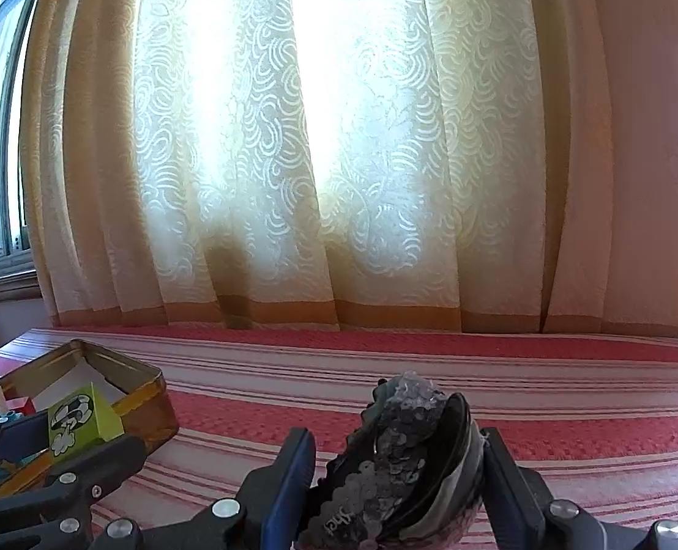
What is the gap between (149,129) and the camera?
0.415 metres

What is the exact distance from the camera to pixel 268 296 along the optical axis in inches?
18.73

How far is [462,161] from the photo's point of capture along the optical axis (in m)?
0.405

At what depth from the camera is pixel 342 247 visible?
0.449m

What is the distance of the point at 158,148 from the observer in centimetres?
42.3

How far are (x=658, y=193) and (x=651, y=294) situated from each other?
0.138 metres

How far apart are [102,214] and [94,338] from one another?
0.615 ft

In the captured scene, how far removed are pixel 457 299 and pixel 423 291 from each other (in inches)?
1.69

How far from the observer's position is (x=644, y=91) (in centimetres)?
29.9

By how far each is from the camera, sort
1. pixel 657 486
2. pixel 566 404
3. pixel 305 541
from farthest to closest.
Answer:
pixel 566 404 > pixel 657 486 > pixel 305 541

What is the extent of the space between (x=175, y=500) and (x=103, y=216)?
43.3cm

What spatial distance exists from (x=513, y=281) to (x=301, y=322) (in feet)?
0.875

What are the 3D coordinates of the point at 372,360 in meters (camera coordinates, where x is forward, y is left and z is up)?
(0.384, -0.035, -0.089)

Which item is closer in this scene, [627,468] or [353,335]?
[627,468]

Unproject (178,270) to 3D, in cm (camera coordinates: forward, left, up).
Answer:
(47.6, 21.7, 1.3)

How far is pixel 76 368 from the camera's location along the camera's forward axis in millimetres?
347

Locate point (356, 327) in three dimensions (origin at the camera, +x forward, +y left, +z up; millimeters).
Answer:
(470, -22, -66)

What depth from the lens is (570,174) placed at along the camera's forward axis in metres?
0.349

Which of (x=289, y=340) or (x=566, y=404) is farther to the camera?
(x=289, y=340)

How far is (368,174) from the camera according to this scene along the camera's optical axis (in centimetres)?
41.2

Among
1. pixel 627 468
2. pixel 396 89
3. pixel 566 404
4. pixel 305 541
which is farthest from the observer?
pixel 396 89

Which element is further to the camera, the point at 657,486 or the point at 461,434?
the point at 657,486

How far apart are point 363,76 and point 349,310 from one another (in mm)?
283
